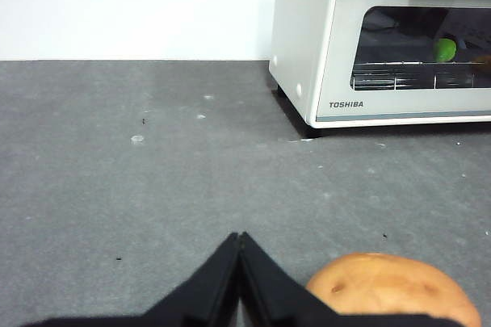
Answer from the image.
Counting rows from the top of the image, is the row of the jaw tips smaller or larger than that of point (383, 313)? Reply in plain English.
The row number is smaller for the jaw tips.
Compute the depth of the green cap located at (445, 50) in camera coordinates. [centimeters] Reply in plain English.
The z-distance from the camera to the green cap located at (445, 50) is 40.0 cm.
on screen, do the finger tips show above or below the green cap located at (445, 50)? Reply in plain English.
The finger tips appear below the green cap located at (445, 50) in the picture.
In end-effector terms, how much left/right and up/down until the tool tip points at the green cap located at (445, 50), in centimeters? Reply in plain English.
In the wrist camera view, aligning the jaws with the green cap located at (445, 50) takes a move of 22.3 cm right and 5.4 cm up.
